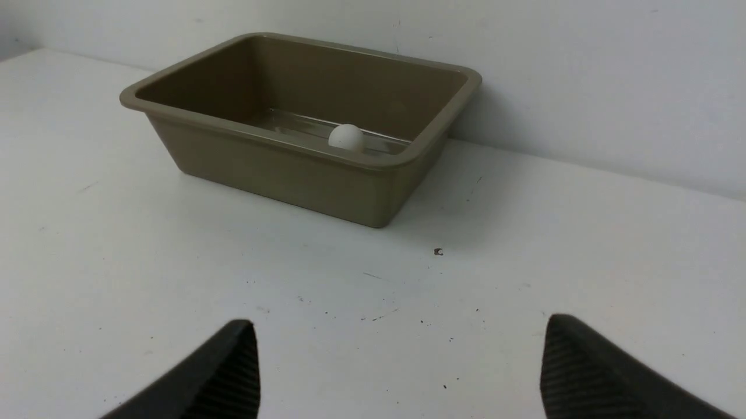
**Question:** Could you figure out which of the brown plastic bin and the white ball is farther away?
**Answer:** brown plastic bin

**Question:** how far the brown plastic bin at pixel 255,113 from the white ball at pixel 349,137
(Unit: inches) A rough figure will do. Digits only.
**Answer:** 7

